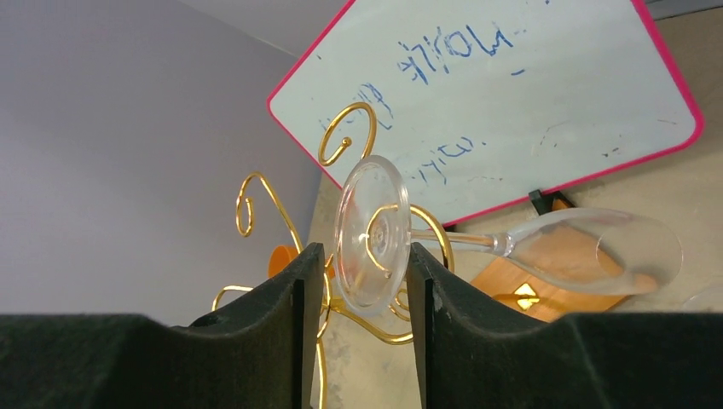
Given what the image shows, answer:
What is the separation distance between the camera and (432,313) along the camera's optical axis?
0.087m

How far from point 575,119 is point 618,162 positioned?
6.3cm

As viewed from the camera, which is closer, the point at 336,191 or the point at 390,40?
the point at 390,40

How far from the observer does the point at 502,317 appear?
0.245 ft

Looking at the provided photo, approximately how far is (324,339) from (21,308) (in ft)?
1.713

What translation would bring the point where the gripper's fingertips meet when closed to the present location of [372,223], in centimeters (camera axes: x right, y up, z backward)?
(0.3, 0.9, -1.7)

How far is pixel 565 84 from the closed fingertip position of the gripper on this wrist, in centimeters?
29.2

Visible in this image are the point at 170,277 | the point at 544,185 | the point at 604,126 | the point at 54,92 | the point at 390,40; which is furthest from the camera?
the point at 170,277

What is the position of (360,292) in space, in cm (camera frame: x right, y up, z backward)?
(-0.4, -3.6, -16.2)

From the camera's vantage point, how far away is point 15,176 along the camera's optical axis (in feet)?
1.925

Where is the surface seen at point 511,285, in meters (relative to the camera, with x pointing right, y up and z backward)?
(0.173, -0.091, -0.448)

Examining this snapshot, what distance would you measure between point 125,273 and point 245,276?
23.2cm

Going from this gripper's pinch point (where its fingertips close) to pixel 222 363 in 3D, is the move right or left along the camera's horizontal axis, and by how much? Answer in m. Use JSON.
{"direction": "left", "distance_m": 0.018}

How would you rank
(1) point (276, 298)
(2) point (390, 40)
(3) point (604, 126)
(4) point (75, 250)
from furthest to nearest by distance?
(4) point (75, 250) > (2) point (390, 40) > (3) point (604, 126) > (1) point (276, 298)

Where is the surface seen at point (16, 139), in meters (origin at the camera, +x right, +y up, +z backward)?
(-0.559, 0.113, -0.582)

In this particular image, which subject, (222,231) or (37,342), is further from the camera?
(222,231)

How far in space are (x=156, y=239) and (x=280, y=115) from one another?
396 mm

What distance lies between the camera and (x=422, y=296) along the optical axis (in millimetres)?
96

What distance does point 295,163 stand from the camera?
872 millimetres

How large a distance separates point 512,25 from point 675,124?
16.6 centimetres

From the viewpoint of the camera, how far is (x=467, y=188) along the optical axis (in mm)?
470

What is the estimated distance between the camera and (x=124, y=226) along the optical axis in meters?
0.683

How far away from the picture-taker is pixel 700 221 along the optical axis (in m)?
0.337

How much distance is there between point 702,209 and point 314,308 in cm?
39.7

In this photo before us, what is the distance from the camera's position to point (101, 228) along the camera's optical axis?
2.176ft

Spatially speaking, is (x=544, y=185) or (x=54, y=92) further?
(x=54, y=92)

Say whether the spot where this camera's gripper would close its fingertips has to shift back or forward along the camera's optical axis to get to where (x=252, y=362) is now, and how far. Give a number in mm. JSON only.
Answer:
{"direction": "back", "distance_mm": 96}
